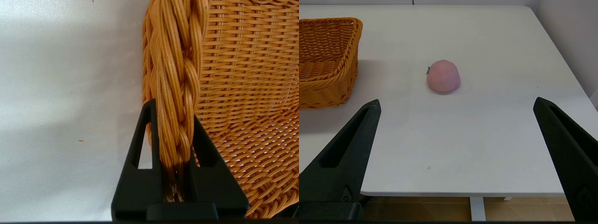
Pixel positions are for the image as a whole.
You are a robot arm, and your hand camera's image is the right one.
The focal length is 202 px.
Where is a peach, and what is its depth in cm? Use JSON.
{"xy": [443, 76], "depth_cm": 38.7}
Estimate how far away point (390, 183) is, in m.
0.29
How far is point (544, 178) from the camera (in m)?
0.30
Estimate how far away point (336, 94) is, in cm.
34.8
